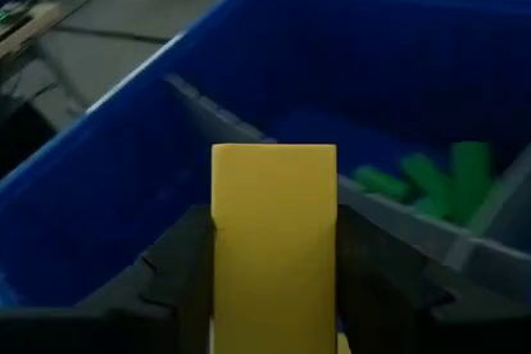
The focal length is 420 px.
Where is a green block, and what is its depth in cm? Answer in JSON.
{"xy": [377, 181], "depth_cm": 46.2}
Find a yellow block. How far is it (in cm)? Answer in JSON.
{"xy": [275, 178], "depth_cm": 9.6}
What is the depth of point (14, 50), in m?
1.990
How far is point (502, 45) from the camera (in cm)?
35.0
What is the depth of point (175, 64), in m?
0.456
